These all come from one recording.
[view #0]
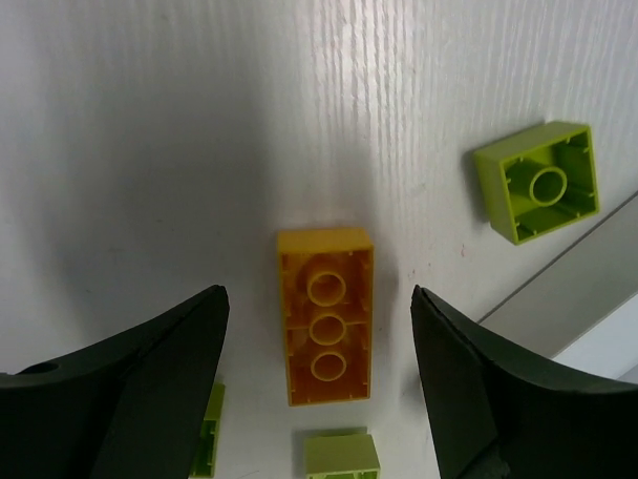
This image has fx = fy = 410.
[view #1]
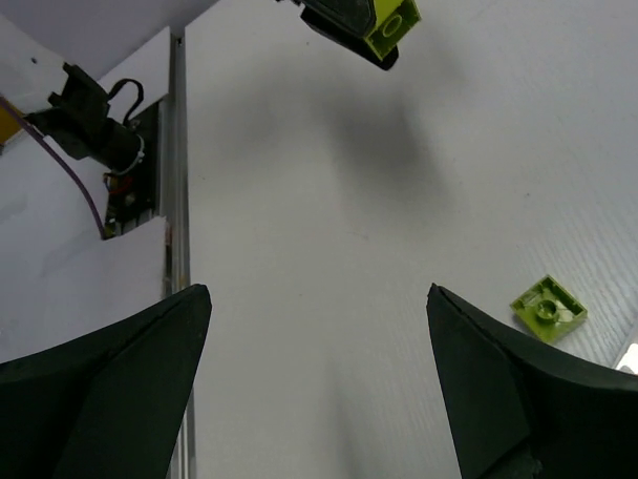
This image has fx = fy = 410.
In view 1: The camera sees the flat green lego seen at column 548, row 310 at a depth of 25.9 cm.
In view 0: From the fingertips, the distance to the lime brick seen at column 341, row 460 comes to 7.9 cm.
